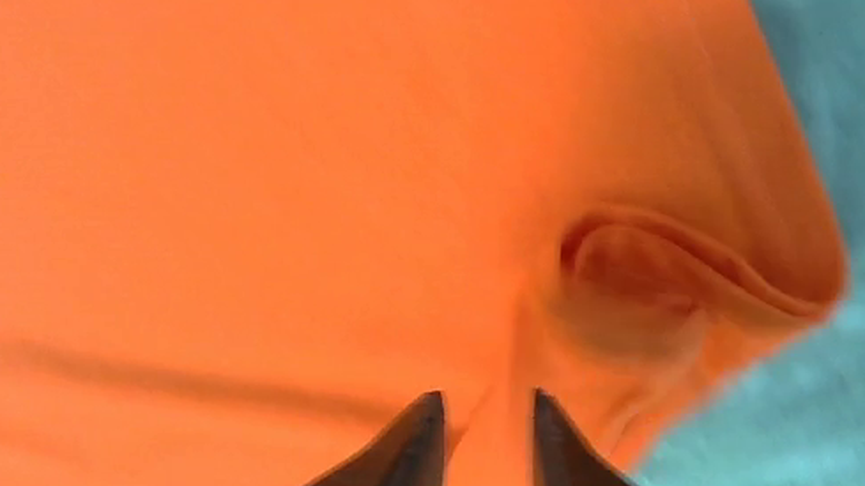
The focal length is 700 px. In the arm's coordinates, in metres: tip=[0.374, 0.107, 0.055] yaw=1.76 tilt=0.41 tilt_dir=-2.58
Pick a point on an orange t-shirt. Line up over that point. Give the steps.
Orange t-shirt: pixel (287, 170)
Where the gripper would land: (517, 323)
Gap right in the picture ~ -0.058 m
Gap up in the picture ~ 0.040 m
Picture right, in the arm's axes = (cos(yaw), sin(yaw)) = (cos(1.76), sin(1.76)) = (-0.188, 0.982)
Picture up, in the arm's axes = (-sin(yaw), cos(yaw)) = (-0.982, -0.188)
Move = gap right * picture right + gap up * picture up = -0.058 * (-0.188, 0.982) + 0.040 * (-0.982, -0.188) = (-0.028, -0.064) m
Target = tip + move = (0.374, 0.107) + (-0.028, -0.064) = (0.346, 0.043) m
Length of the move = sqrt((-0.028)**2 + (-0.064)**2) = 0.070 m
Lined up already (within 0.02 m)? 0.070 >= 0.02, so no
